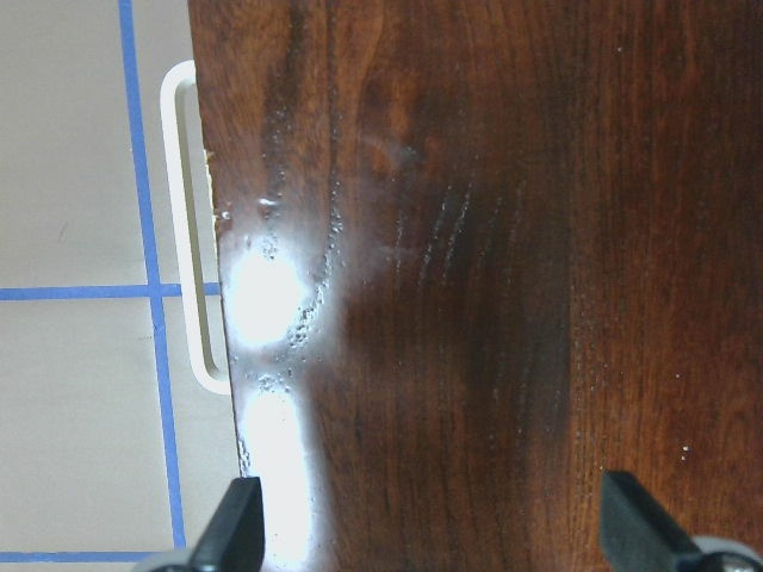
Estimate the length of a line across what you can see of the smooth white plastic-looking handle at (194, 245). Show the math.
True span ≈ 16.2 cm
Edge pixels: (175, 66), (210, 390)
Span in the image = √((210 − 175)² + (390 − 66)²) = 326 px
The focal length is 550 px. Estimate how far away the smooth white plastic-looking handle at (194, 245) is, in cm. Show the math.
Distance = focal length × true span / span in the image = 550 × 16.2 / 326 = 27.3 cm
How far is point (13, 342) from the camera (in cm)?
46.0
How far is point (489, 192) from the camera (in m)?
0.22
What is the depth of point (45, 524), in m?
0.49
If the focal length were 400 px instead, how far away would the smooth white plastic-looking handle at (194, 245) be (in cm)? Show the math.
Distance = focal length × true span / span in the image = 400 × 16.2 / 326 = 19.9 cm
